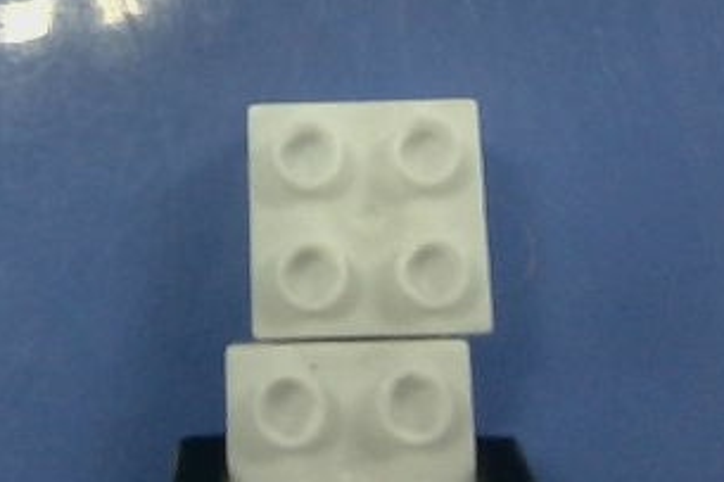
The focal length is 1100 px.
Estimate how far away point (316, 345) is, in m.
0.143
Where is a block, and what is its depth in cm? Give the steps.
Pixel: (347, 442)
Opposite edges: (232, 474), (474, 468)
Size in pixels = sqrt((474 - 232)^2 + (474 - 468)^2) = 242 px
Physical size ≈ 3.1 cm
Depth = focal length * physical size / size in pixels = 1100 * 3.1 / 242 = 14.1 cm
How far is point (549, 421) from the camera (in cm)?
16.0
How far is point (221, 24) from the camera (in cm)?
17.6
